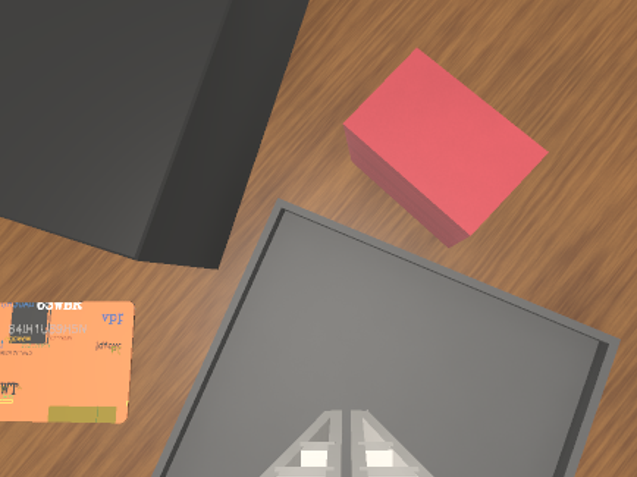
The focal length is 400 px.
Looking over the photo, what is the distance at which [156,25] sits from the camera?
0.137 metres

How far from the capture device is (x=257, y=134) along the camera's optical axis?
0.616 feet

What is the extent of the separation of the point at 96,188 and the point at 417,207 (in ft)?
0.377

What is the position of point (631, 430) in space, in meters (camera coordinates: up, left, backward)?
(-0.077, -0.127, -0.156)

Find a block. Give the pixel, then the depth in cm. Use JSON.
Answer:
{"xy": [439, 148], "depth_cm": 13.7}

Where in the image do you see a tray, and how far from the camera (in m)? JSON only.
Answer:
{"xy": [394, 358], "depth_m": 0.171}

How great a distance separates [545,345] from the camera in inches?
6.39

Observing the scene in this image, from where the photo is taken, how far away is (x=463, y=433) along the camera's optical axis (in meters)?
0.163

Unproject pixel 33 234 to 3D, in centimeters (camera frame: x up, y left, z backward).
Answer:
(0.3, 14.2, -20.9)

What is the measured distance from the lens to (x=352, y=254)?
17.9cm

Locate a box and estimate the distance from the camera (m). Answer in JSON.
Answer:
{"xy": [91, 44], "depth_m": 0.140}

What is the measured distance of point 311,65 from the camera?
7.75 inches

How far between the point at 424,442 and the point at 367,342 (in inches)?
1.81

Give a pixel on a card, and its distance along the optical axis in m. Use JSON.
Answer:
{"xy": [47, 361], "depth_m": 0.198}

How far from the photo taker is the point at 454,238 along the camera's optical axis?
0.502 ft

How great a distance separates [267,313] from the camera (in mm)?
182
